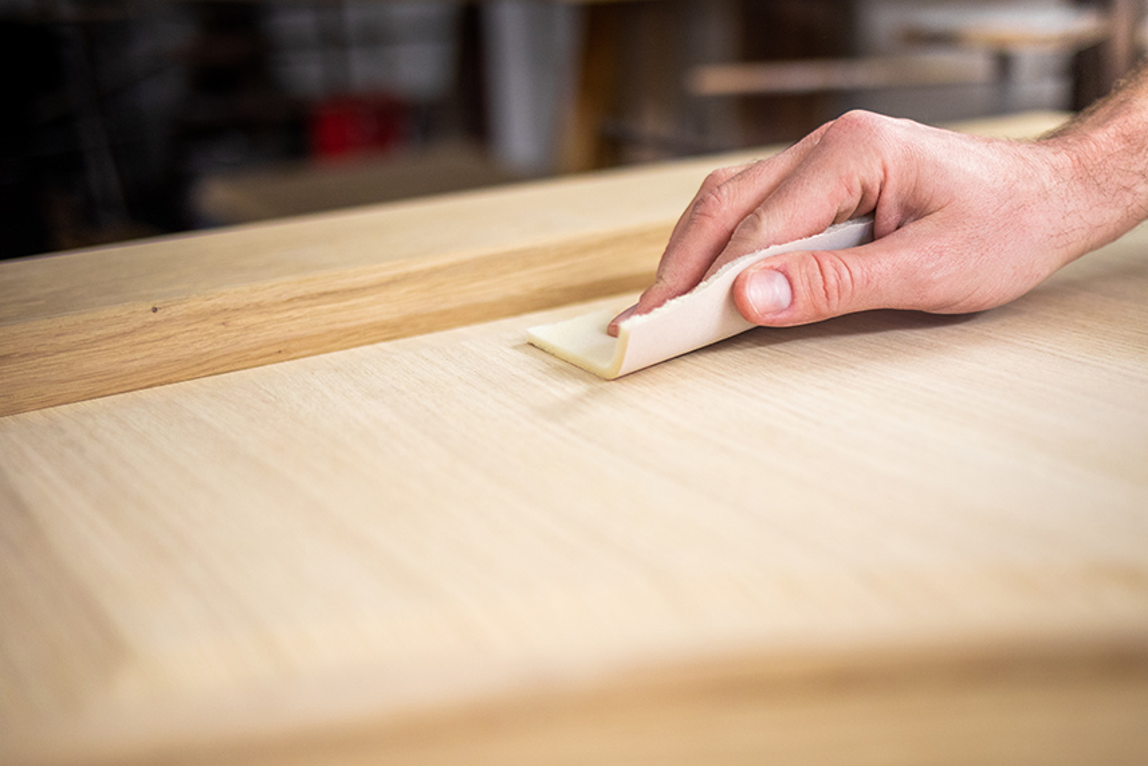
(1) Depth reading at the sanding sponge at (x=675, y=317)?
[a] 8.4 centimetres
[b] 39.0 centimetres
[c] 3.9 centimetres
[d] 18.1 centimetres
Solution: b
